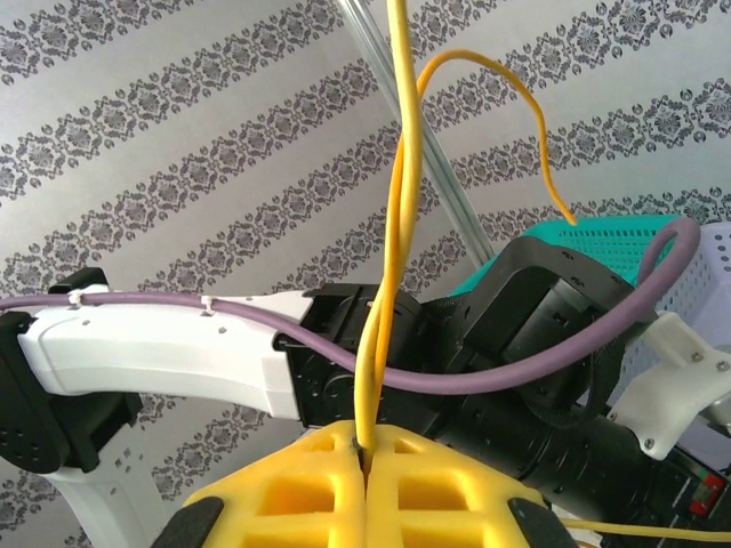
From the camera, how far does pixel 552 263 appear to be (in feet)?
0.659

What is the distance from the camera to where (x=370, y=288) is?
26.7 centimetres

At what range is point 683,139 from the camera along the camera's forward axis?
56.4 centimetres

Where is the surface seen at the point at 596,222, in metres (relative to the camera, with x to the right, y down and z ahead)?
(0.341, -0.084, 0.660)

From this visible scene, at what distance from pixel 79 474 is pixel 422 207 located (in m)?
0.781

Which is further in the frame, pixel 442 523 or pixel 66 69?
pixel 66 69

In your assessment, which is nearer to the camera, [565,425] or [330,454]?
[330,454]

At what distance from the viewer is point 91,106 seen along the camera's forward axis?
2.263ft

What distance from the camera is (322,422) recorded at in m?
0.240

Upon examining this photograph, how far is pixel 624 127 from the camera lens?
613 mm

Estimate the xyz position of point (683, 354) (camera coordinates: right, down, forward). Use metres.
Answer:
(0.172, 0.041, 0.241)

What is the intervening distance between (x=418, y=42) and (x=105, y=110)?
1.773 ft

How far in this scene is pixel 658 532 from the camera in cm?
21.0

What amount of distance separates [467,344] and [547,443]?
0.065 meters

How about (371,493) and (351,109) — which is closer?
(371,493)

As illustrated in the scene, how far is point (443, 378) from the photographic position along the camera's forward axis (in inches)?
7.05

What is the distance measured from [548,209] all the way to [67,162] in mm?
801
